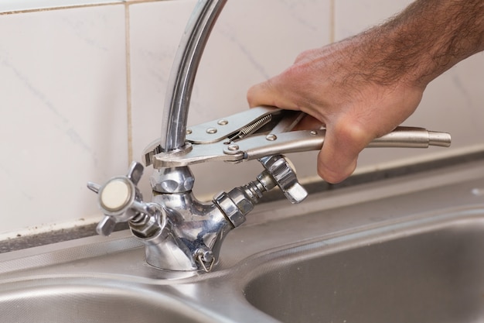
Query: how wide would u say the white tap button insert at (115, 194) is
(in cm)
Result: Approximately 2.3 cm.
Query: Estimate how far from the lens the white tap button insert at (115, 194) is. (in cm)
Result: Approximately 79.2 cm.
